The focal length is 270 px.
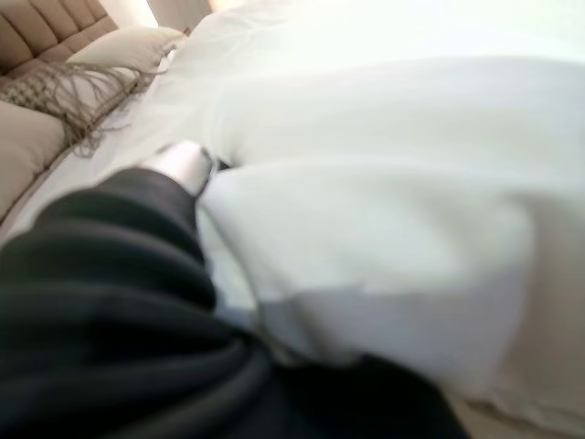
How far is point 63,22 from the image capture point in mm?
1179

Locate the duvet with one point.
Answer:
(384, 229)

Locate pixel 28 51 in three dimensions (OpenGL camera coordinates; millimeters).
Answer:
(-904, 641, -1006)

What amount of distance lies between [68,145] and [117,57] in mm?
469

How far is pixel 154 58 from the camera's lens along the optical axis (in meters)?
1.106

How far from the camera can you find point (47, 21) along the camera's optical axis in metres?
1.100

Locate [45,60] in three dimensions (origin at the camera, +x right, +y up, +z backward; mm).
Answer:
(-879, 634, -1059)

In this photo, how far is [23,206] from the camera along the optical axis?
0.586m

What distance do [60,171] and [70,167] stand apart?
28 millimetres

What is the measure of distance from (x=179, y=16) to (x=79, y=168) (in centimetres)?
226.7

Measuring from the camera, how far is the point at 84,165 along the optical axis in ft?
2.115

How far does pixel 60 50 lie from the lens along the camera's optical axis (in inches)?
44.67

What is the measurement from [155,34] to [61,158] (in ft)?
2.754

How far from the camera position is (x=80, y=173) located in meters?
0.619

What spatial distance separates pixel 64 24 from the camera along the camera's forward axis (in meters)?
1.183
